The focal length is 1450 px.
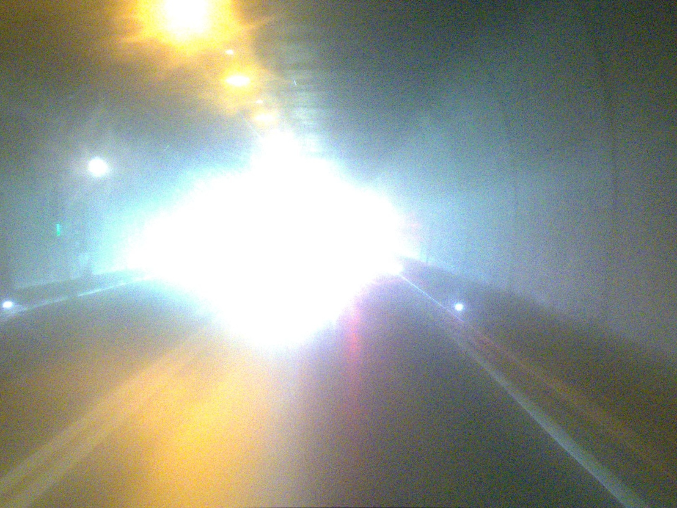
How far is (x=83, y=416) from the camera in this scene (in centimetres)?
1118

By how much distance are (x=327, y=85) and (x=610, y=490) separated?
28.3 metres

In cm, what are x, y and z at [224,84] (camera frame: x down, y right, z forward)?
(-421, -286, 3613)

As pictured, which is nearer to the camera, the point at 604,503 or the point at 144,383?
the point at 604,503

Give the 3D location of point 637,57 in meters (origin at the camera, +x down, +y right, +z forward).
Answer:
(-2.19, 3.35, 16.25)

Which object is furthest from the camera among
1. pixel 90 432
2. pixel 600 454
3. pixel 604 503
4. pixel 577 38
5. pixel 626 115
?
pixel 577 38

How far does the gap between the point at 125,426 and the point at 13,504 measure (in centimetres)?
311

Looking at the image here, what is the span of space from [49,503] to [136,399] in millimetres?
4239

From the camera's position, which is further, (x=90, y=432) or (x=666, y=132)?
(x=666, y=132)

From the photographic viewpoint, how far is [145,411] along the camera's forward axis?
11.7 meters

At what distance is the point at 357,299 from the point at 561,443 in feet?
87.3

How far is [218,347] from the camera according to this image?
59.2 feet

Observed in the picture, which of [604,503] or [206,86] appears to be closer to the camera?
[604,503]

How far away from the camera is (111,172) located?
133 feet

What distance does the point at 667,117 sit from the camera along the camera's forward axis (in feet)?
49.7

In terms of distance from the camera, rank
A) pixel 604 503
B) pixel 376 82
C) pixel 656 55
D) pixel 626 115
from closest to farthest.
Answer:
pixel 604 503, pixel 656 55, pixel 626 115, pixel 376 82

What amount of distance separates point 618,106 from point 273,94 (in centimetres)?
2117

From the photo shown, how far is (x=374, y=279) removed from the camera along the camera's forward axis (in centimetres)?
3714

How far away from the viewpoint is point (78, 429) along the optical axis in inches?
422

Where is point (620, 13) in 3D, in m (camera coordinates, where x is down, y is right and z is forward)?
(-2.79, 3.29, 16.90)

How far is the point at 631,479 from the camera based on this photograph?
8714 millimetres

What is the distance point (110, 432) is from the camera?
34.8 feet

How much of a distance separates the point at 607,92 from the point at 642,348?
12.8ft
